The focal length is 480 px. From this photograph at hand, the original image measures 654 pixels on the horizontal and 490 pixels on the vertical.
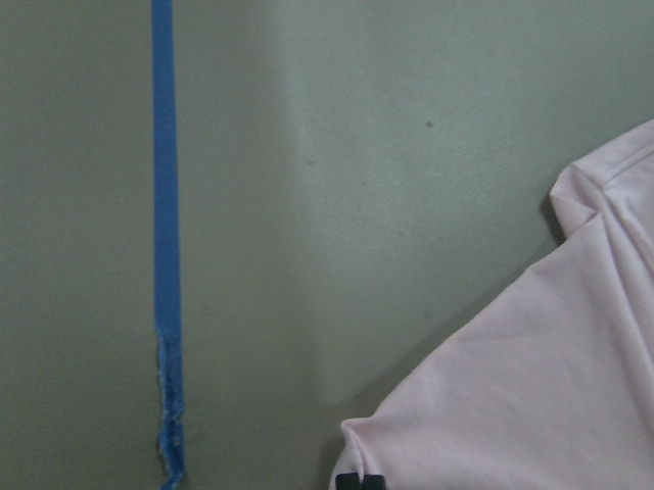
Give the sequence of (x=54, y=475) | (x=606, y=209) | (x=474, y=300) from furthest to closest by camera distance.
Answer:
(x=606, y=209) → (x=474, y=300) → (x=54, y=475)

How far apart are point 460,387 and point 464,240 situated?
62 millimetres

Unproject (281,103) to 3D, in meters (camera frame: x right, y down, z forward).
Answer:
(-0.021, -0.067, 0.222)

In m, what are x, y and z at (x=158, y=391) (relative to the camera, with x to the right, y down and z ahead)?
(-0.062, 0.053, 0.176)

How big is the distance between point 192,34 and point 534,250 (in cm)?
18.9

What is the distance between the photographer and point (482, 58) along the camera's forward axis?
0.794 feet

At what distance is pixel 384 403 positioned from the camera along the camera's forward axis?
17.9cm

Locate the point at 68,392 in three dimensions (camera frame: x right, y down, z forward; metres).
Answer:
(-0.094, 0.053, 0.173)

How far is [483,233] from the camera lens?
21.0 cm

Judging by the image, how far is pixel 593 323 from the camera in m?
0.201

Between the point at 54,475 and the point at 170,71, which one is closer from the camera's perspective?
the point at 54,475

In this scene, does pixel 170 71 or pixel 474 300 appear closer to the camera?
pixel 474 300

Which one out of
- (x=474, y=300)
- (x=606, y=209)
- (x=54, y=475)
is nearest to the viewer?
(x=54, y=475)

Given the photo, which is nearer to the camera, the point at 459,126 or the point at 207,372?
the point at 207,372

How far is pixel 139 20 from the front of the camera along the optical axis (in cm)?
22.9

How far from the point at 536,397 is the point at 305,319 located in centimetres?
9.7

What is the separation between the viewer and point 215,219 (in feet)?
0.656

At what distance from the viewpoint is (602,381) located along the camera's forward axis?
19.3cm

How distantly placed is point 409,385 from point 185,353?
0.284 feet

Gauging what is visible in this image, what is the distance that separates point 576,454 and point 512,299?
6.4 cm

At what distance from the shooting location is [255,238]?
199mm

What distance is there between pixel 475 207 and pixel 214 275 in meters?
0.118

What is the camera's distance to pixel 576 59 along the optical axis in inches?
9.76
